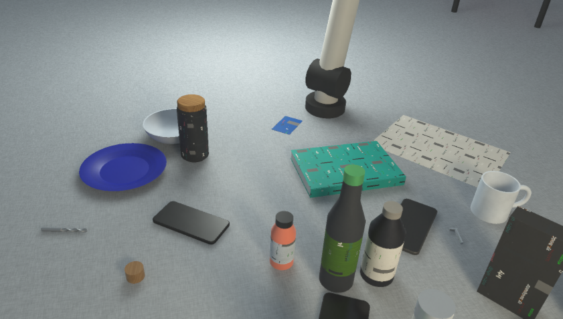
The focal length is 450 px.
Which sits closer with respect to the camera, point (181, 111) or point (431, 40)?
point (181, 111)

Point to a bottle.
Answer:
(344, 234)

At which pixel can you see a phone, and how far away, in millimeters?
(191, 222), 862 millimeters

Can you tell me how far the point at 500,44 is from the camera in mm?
1836

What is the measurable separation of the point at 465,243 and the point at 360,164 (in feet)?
0.93

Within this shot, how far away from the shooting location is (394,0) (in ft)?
7.66

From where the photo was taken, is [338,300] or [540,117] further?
[540,117]

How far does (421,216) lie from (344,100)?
18.42 inches

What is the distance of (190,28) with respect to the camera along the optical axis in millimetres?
1819

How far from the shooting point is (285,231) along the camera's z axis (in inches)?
29.16

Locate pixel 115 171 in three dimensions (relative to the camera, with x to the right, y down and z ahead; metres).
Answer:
(-0.370, 0.026, 0.993)

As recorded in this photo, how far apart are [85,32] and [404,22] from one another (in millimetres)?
1360

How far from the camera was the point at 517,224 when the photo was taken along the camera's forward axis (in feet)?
2.18

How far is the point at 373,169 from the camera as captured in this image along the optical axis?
1.01 m

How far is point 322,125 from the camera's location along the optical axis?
1.22 metres

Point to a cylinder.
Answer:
(134, 272)

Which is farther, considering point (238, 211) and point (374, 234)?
point (238, 211)

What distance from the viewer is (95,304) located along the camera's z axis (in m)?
0.71

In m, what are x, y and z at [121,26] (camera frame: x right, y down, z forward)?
(-0.643, -0.534, 1.799)

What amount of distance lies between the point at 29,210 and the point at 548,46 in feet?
6.40
